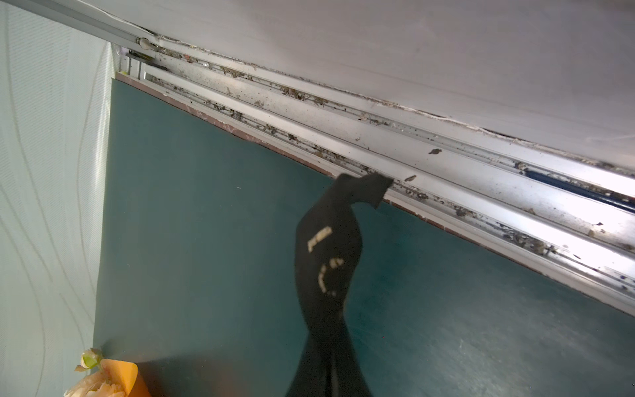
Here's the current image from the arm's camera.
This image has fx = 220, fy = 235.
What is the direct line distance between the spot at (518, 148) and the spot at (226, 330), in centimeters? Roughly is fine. ~31 centimeters
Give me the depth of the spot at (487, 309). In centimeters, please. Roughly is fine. Depth: 13 centimeters.
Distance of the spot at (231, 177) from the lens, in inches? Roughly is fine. Around 9 inches.
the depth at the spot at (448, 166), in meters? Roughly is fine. Approximately 0.17 meters.
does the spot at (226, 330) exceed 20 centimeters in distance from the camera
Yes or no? yes
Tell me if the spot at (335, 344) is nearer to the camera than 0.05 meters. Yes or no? no
